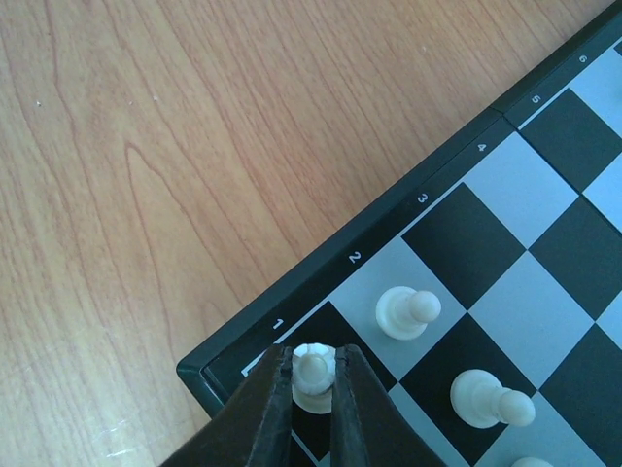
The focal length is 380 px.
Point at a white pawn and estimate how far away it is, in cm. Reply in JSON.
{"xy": [482, 403], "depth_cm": 10.3}
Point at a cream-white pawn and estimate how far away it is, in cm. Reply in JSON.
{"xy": [312, 359], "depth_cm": 9.0}
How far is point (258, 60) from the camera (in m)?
0.151
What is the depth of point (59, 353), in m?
0.117
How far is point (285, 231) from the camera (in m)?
0.136
